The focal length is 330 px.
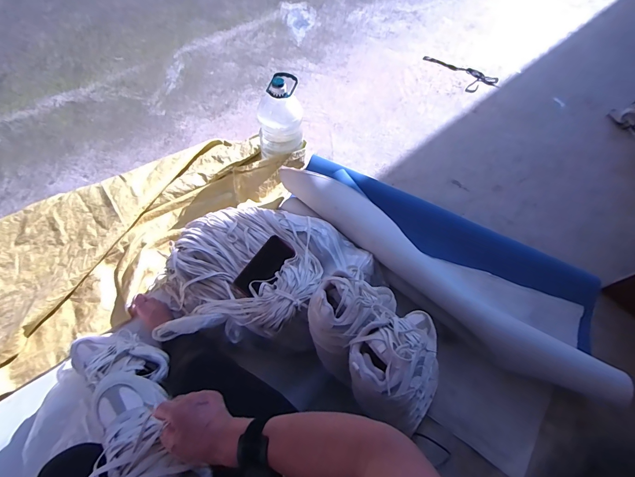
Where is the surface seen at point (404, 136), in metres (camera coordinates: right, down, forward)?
(0.388, -0.459, 1.459)

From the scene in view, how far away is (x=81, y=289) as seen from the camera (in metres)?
0.976

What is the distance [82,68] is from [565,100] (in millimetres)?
2541

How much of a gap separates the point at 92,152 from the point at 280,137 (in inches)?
32.20

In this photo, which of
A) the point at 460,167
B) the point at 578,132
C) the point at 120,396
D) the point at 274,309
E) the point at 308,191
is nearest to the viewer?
the point at 120,396

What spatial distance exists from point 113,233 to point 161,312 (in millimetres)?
346

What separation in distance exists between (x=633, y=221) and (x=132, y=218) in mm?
1894

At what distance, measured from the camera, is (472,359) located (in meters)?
0.915

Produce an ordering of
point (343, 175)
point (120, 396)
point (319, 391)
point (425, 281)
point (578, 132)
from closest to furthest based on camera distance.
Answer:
point (120, 396), point (319, 391), point (425, 281), point (343, 175), point (578, 132)

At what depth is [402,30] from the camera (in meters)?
2.037

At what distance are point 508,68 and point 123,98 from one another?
2.023 meters

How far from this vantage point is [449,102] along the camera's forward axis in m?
1.628

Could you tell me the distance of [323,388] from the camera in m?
0.870

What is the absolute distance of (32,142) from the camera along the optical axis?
4.402 ft

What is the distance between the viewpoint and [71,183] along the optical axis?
1.238 metres

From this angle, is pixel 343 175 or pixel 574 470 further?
pixel 343 175

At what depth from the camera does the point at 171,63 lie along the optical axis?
5.620 feet

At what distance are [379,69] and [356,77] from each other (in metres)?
0.157

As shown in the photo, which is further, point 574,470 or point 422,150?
point 422,150

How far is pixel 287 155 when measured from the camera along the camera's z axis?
1193 millimetres

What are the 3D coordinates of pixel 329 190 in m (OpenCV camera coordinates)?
(0.038, -0.158, 1.069)

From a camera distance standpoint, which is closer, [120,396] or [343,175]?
[120,396]

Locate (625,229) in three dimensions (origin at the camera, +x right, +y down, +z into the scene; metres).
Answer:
(1.203, -0.037, 1.269)
